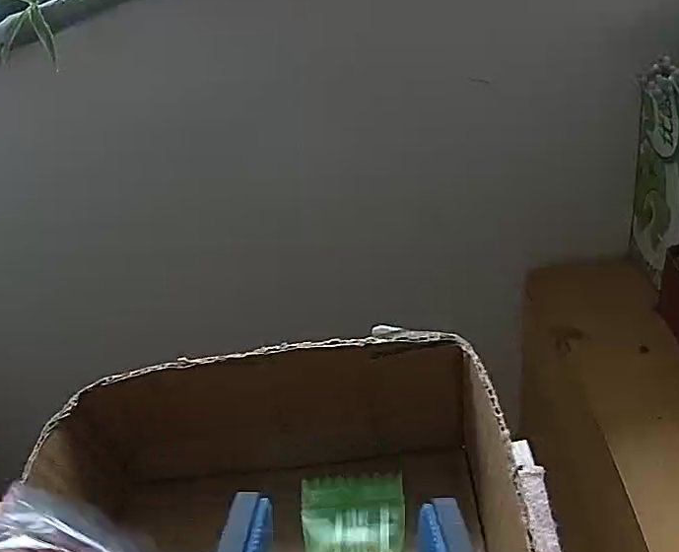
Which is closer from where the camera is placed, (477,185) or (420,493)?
(420,493)

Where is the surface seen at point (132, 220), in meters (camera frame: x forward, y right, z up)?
(0.650, -0.229, 0.066)

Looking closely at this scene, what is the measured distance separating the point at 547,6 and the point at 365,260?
0.352 metres

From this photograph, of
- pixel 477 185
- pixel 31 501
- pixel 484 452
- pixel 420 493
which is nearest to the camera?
pixel 31 501

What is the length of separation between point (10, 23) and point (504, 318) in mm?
682

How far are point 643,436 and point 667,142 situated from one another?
307 millimetres

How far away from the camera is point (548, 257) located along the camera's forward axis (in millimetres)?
726

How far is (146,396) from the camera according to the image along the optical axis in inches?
9.08

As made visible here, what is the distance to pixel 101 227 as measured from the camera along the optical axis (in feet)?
2.132

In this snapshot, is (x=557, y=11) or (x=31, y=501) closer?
(x=31, y=501)

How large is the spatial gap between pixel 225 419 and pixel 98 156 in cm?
46.0

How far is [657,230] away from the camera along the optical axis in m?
0.634

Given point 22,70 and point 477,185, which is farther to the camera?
point 477,185

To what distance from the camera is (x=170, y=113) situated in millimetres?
586

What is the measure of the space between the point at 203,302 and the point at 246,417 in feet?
1.640

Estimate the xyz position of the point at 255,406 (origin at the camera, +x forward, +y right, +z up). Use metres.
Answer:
(0.234, -0.033, -0.051)

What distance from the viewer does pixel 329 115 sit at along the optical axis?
604 mm

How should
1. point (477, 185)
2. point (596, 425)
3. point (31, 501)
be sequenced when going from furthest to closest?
point (477, 185) → point (596, 425) → point (31, 501)

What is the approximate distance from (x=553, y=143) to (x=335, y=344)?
1.677 ft

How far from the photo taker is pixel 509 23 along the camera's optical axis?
0.557 metres

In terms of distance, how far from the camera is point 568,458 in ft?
2.066

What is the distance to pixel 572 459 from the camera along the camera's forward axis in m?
0.615

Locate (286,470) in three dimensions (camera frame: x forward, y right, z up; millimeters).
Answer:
(250, -23, -83)
